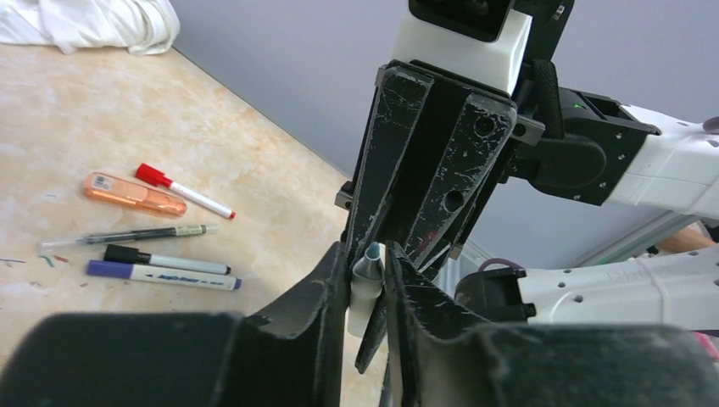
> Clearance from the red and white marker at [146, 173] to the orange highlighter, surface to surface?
About 0.016 m
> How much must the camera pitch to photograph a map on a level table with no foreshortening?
About 57°
